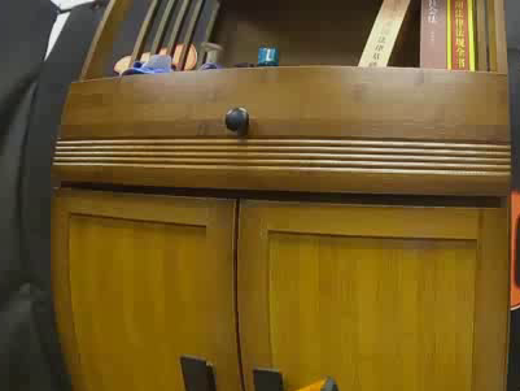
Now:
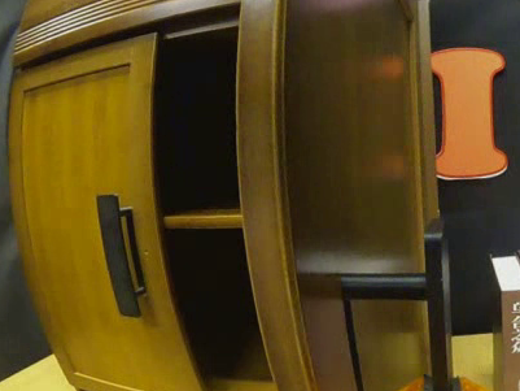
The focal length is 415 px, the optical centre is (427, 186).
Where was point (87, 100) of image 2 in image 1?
[153, 248]
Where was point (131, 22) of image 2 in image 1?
[206, 182]
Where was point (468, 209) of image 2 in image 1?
hidden
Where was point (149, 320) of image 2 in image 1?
out of view
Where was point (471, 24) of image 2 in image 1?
hidden
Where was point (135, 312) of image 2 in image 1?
out of view
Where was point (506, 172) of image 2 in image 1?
out of view
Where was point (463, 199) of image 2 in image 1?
hidden
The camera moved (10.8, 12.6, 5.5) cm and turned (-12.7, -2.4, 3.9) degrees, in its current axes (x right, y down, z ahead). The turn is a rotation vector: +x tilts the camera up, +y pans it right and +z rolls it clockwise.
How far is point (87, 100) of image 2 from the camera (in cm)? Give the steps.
Same point in image 1: (153, 248)
Lens distortion: too large to triangulate
Estimated depth ≈ 34.9 cm
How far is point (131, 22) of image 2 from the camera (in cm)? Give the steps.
Same point in image 1: (206, 182)
Lens distortion: too large to triangulate
Estimated depth ≈ 33.4 cm
